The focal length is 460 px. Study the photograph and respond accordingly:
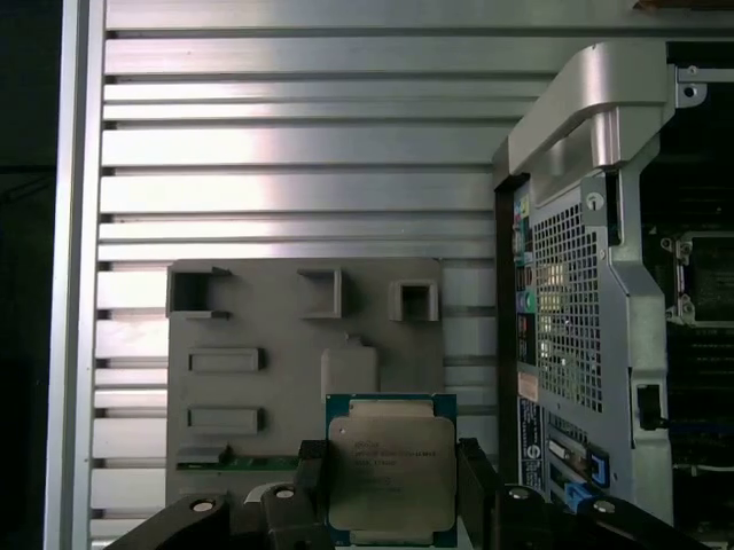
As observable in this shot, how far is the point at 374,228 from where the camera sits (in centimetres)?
37.7

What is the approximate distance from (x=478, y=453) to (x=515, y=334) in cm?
22.7

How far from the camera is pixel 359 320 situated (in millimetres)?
365

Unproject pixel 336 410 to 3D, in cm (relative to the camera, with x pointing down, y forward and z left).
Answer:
(4.5, 15.6, 1.0)

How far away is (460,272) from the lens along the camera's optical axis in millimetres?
374

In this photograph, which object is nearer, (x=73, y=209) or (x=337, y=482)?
(x=337, y=482)

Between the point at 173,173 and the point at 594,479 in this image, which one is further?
the point at 173,173

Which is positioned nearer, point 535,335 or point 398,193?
point 535,335

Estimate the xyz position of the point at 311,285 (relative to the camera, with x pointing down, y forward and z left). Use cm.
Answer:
(0.5, 36.6, 4.3)

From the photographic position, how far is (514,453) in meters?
0.348

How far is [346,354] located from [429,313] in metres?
0.122

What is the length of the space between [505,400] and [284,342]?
0.177 m

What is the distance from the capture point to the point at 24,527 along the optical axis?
1170 mm

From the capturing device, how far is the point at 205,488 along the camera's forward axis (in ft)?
1.140

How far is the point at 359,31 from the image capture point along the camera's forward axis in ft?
1.273

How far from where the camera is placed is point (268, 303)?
0.365 m

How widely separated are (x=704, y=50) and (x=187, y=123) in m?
0.354
